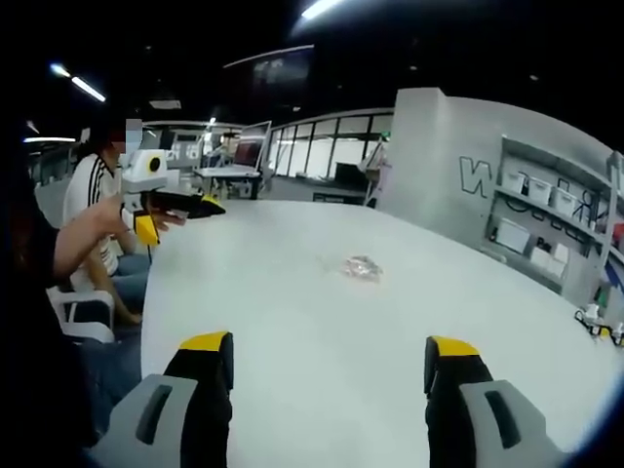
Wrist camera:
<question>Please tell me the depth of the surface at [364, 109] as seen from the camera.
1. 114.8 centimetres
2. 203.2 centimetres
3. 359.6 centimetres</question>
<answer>3.</answer>
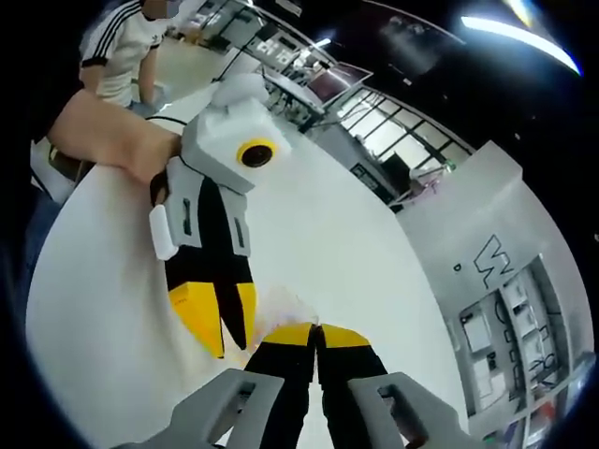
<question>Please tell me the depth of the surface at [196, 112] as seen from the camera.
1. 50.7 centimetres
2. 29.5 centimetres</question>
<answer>2.</answer>
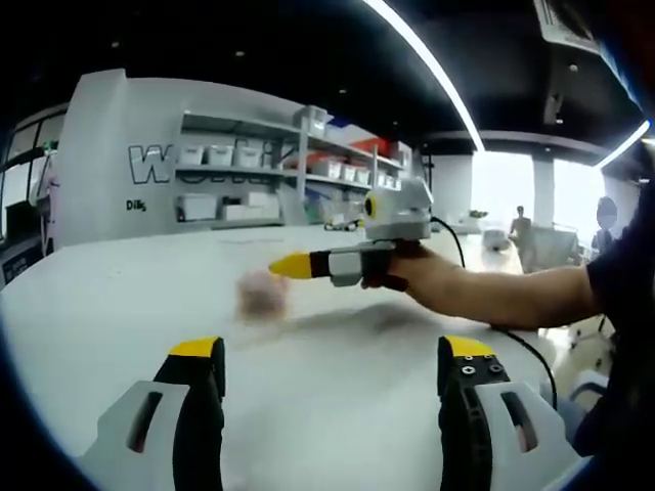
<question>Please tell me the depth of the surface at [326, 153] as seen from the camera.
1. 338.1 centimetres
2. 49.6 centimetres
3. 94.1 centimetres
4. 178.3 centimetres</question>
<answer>1.</answer>
